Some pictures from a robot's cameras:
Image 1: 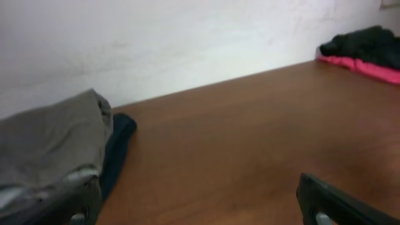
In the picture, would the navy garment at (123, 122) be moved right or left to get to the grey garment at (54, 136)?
Left
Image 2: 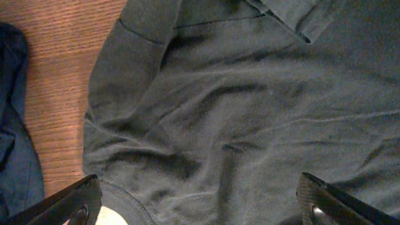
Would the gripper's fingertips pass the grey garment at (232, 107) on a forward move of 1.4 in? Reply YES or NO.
NO
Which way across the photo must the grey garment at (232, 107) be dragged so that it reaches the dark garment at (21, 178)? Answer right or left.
Left
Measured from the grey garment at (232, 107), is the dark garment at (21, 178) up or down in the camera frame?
Down
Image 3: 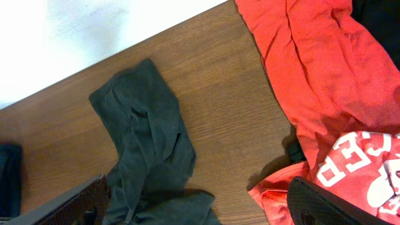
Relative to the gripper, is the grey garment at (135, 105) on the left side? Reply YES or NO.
YES
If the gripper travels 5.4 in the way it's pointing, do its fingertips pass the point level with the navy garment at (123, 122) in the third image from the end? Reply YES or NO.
NO
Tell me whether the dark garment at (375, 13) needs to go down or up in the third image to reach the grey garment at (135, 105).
Down
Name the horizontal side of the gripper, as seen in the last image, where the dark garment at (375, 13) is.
Right
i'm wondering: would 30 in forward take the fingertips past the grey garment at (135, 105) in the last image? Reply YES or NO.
YES
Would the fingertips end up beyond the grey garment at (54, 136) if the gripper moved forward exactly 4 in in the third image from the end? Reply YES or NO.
NO
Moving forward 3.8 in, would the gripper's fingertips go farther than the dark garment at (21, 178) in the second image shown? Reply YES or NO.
YES
